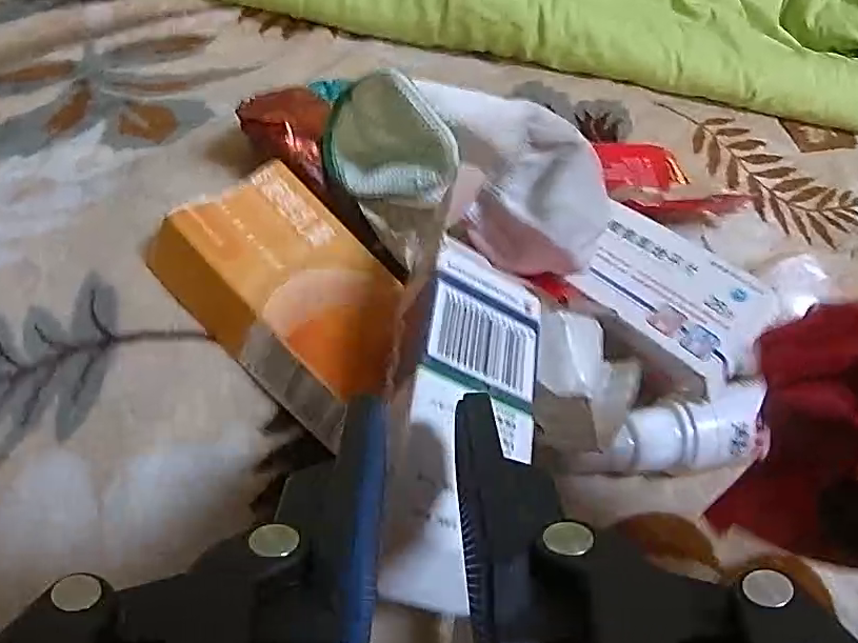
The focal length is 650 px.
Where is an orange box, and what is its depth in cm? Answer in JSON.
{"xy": [263, 264], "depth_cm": 19.3}
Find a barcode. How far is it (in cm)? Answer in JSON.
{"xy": [474, 336], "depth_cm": 15.6}
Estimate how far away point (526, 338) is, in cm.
16.5
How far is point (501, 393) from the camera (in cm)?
15.0
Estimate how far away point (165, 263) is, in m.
0.200
